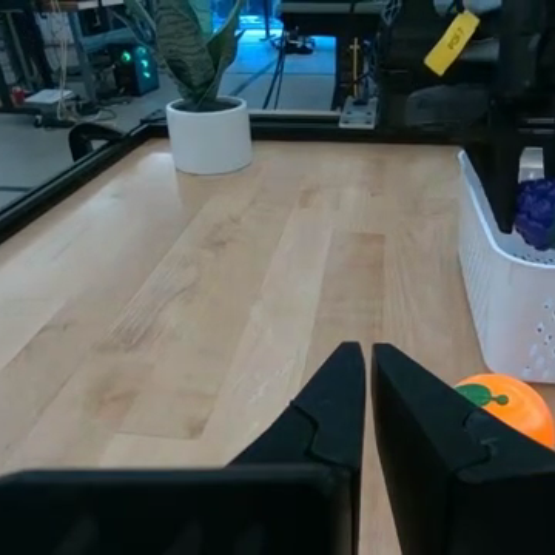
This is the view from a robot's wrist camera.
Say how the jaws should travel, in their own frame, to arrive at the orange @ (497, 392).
7.0 cm to the right, then 7.2 cm down, then 10.4 cm forward
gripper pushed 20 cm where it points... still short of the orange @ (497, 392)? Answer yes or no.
no
